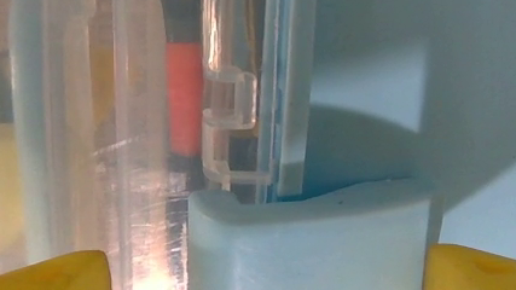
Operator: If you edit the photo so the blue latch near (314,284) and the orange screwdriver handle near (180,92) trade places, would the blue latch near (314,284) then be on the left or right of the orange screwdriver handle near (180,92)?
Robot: left
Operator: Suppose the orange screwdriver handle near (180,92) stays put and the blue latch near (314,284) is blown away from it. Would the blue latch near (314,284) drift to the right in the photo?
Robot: yes
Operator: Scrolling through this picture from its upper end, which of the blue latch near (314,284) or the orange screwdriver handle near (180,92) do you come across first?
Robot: the orange screwdriver handle
